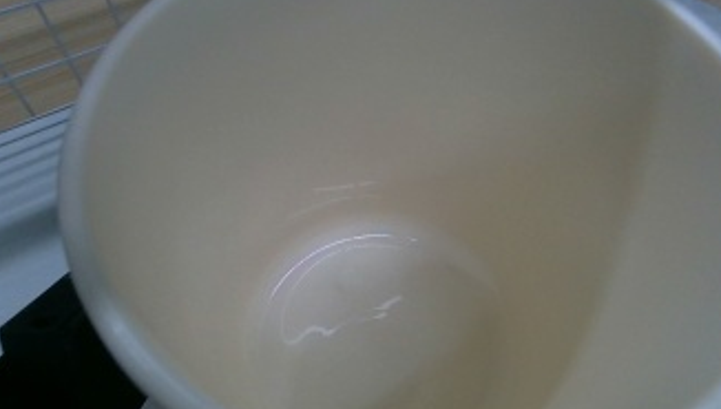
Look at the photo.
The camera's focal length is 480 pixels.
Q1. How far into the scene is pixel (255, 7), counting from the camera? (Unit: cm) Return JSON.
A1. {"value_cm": 9.0}

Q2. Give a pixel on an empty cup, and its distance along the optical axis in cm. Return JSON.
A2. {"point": [423, 228], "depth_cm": 13.9}

